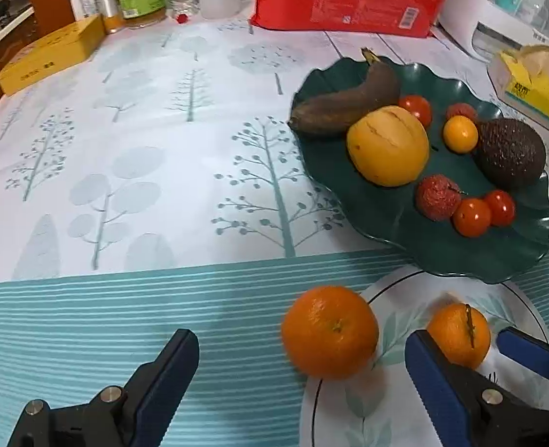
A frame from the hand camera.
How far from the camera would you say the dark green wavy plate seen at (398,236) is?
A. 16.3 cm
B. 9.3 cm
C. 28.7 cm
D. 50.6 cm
A
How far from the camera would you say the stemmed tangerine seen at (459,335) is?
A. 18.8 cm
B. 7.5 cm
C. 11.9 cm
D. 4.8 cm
C
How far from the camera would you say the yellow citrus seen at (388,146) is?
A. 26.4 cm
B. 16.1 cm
B
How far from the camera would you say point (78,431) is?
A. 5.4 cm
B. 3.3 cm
A
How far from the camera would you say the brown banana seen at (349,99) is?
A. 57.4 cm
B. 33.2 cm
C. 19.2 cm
C
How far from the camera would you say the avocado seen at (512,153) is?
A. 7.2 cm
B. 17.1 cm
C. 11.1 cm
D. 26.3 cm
B
